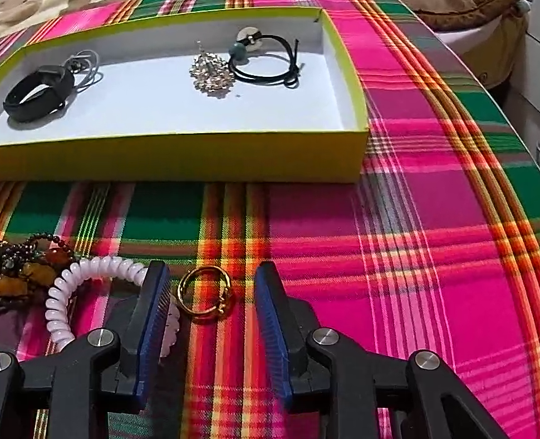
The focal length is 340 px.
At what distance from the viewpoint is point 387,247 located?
0.474 feet

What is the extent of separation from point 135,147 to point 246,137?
5.1 centimetres

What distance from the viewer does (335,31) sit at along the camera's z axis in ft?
0.651

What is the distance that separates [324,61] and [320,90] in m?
0.041

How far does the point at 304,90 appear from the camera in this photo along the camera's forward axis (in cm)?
20.9

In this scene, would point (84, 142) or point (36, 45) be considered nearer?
point (84, 142)

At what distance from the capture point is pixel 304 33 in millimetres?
235

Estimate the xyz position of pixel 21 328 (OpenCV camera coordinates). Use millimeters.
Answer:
(-106, 52, 117)

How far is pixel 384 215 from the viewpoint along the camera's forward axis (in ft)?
0.506

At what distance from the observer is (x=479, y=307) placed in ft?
0.411

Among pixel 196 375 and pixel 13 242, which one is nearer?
pixel 196 375

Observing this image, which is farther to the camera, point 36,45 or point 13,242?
point 36,45

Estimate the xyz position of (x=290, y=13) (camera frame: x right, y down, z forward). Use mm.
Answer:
(22, -154, 227)

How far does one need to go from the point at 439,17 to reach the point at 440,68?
0.424 metres

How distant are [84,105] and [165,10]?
19.0 cm

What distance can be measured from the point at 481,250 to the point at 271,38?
206mm

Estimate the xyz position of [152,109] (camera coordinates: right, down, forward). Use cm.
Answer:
(-7.3, -7.0, 20.0)

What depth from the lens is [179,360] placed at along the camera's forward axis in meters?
0.116

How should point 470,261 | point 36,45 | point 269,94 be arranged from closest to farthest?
point 470,261, point 269,94, point 36,45

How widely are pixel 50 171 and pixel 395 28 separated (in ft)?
1.029

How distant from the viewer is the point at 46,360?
67 millimetres

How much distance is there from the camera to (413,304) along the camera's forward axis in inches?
5.06

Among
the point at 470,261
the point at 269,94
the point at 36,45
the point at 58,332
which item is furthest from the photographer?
the point at 36,45
